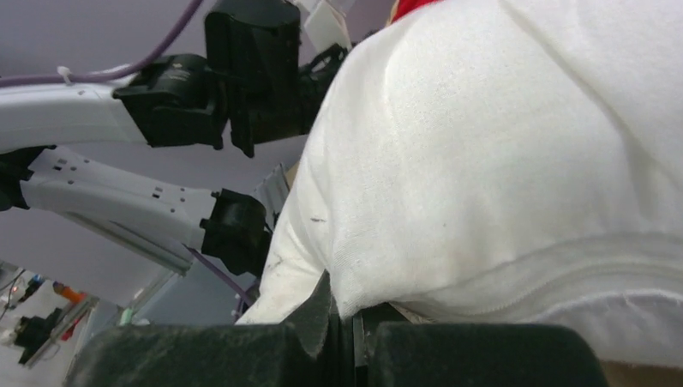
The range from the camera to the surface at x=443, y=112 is 99mm.
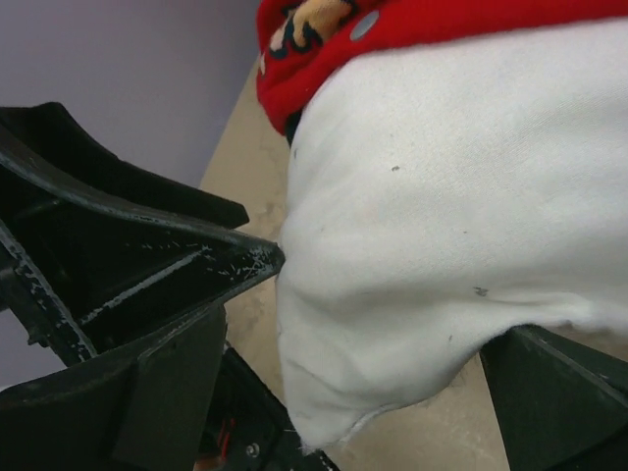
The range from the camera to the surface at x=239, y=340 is 504mm.
